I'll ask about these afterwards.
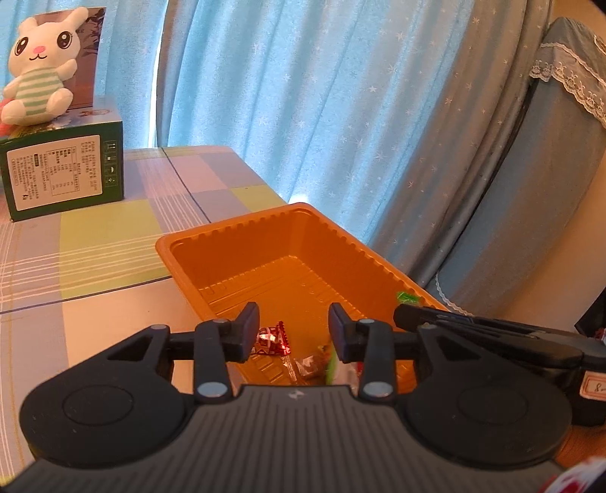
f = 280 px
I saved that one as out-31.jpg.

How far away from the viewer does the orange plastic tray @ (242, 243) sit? 31.8 centimetres
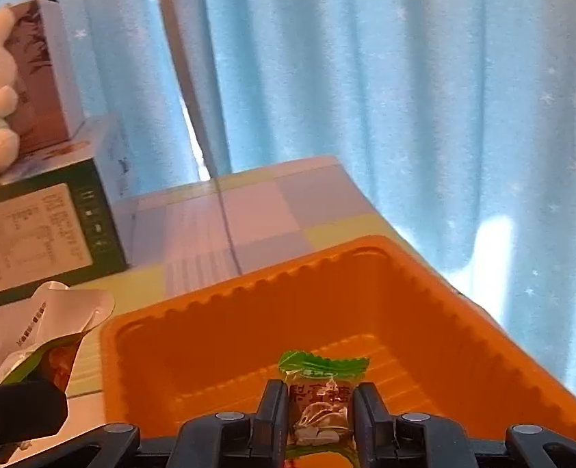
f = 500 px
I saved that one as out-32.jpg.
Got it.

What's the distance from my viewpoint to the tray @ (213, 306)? 34.2 centimetres
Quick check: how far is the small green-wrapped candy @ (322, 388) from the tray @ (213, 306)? 21.5 centimetres
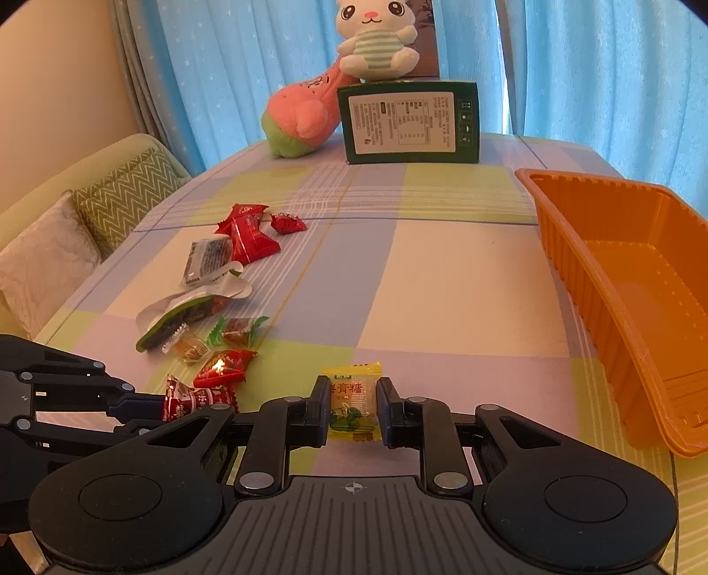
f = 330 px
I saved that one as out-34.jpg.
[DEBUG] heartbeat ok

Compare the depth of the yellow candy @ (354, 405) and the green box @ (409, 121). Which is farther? the green box
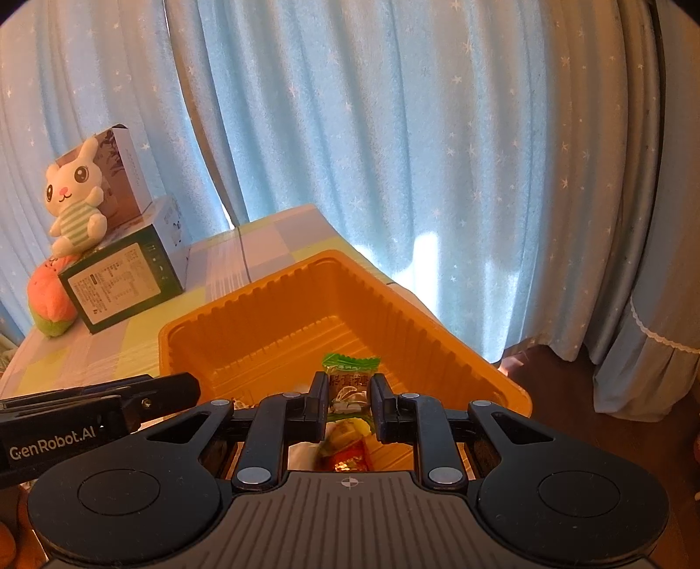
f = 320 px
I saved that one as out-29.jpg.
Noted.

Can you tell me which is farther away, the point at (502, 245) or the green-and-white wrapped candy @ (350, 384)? the point at (502, 245)
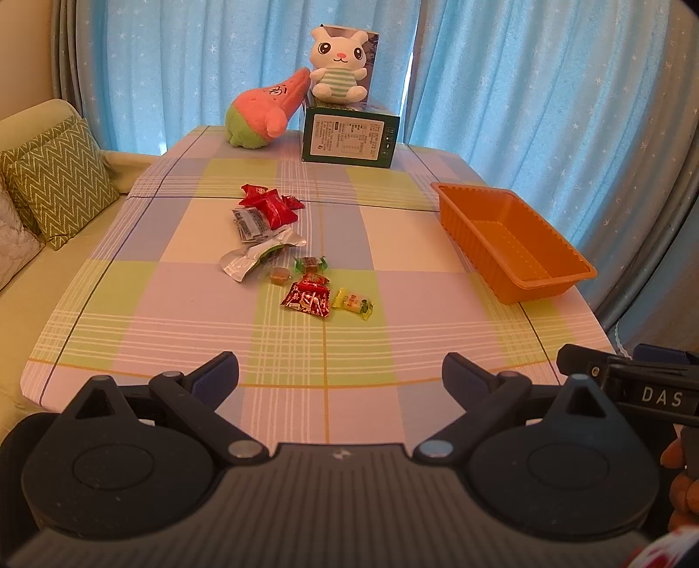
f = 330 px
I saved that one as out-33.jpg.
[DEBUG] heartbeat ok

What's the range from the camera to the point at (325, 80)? 59.1 centimetres
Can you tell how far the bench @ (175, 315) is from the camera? 33.1 centimetres
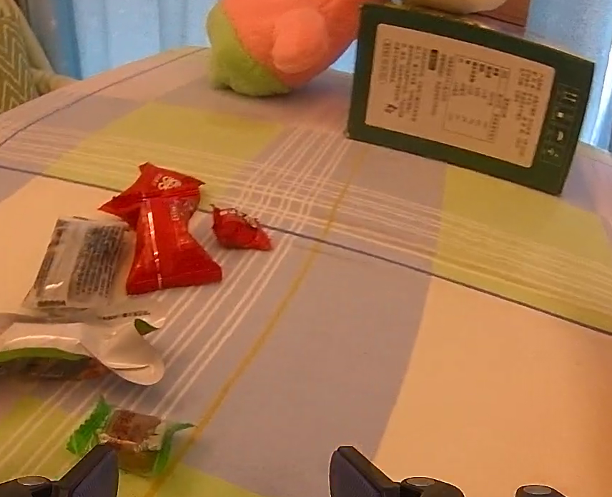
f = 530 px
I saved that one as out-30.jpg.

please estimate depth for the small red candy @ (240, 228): 30.8 centimetres
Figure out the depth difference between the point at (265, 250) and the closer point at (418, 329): 4.3 centimetres
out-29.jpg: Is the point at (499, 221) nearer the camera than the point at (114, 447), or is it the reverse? the point at (114, 447)
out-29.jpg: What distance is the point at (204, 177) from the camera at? 62.9 centimetres
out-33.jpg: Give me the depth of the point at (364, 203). 57.3 centimetres
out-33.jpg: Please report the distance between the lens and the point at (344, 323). 36.1 centimetres
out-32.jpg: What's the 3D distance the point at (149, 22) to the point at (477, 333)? 60.2 centimetres
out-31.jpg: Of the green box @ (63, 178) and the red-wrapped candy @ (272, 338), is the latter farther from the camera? no
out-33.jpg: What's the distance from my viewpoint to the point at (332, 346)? 33.5 centimetres
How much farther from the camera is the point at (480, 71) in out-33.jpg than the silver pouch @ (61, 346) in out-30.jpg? 56.0 centimetres
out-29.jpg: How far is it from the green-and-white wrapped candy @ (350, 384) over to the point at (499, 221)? 77.2 centimetres
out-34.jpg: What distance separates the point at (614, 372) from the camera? 14.9 centimetres
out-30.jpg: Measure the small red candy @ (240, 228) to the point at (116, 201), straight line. 7.9 centimetres
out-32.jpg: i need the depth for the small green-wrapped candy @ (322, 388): 13.6 centimetres
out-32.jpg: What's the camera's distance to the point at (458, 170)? 76.8 centimetres
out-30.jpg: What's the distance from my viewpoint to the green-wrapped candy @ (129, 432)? 18.2 centimetres
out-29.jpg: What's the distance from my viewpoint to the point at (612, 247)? 79.8 centimetres
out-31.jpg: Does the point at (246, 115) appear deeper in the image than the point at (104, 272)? yes
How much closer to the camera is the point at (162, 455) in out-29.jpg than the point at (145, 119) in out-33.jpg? 99.2 centimetres
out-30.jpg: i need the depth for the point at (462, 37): 40.4 centimetres
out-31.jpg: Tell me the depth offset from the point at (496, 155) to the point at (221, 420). -82.0 centimetres
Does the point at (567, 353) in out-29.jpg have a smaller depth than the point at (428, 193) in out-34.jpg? no
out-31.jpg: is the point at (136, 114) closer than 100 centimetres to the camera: yes
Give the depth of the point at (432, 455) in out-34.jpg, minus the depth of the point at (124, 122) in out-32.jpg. -65.0 centimetres
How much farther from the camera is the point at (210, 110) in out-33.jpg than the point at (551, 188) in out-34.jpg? 71.8 centimetres
